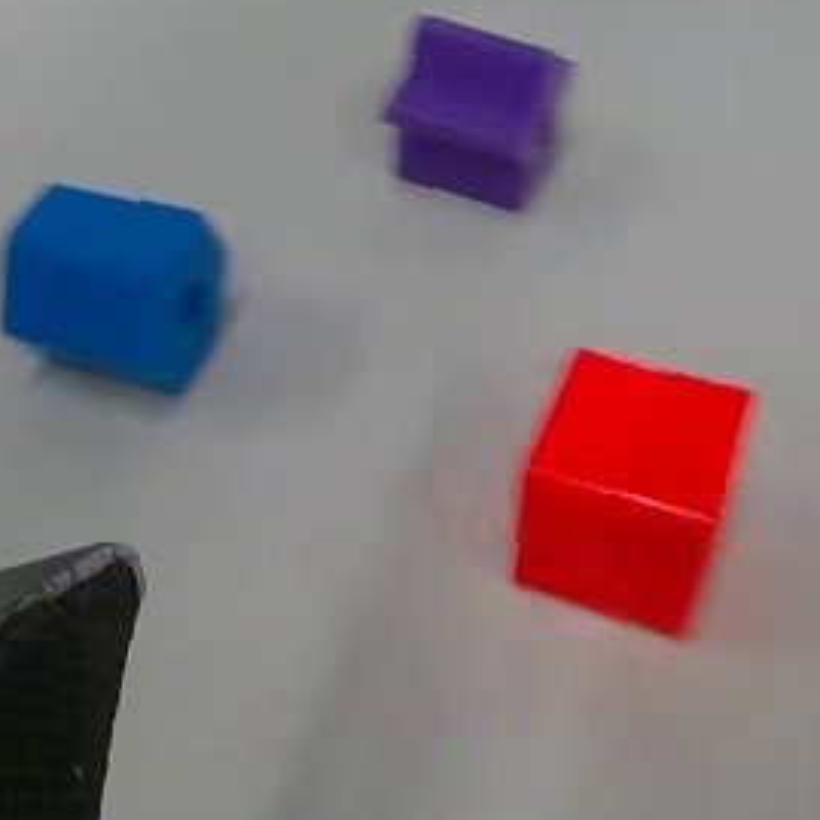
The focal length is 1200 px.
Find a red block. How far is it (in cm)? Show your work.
Location: (632, 489)
Edges: (593, 609), (656, 367)
Apparent size = √((656 − 593)² + (609 − 367)²) = 250 px
True size ≈ 3.8 cm
Depth = focal length × true size / apparent size = 1200 × 3.8 / 250 = 18.2 cm
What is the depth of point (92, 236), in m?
0.201
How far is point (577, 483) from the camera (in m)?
0.168
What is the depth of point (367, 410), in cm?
21.1
